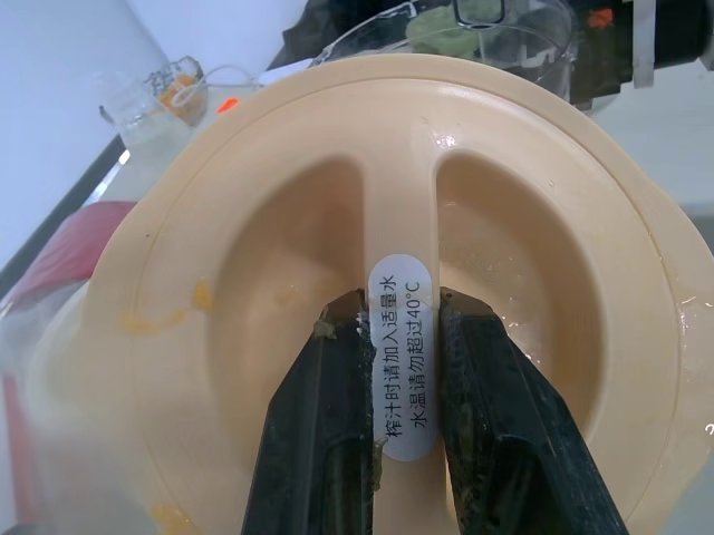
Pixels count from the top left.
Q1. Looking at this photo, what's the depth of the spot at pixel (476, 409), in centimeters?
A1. Estimated at 6.4 cm.

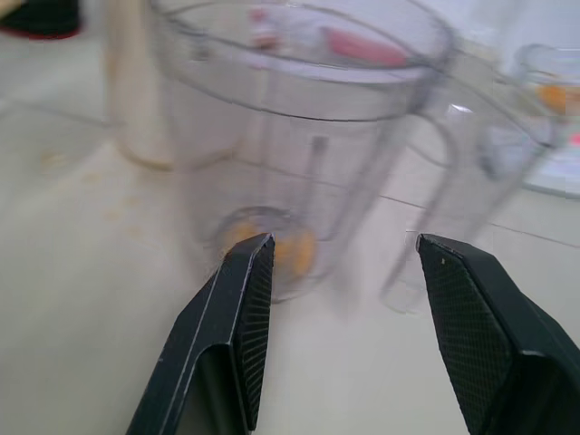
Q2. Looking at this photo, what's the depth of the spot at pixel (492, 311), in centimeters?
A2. Estimated at 6.3 cm.

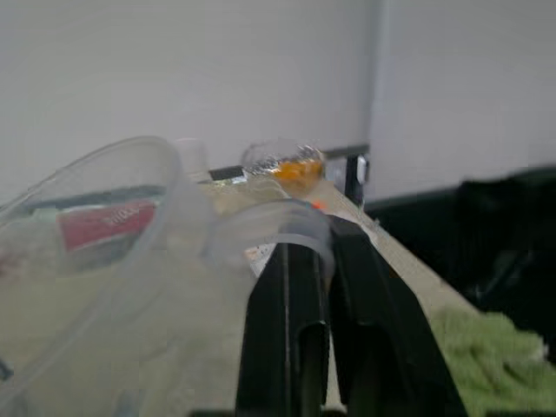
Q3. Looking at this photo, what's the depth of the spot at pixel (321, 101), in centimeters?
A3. Estimated at 82.0 cm.

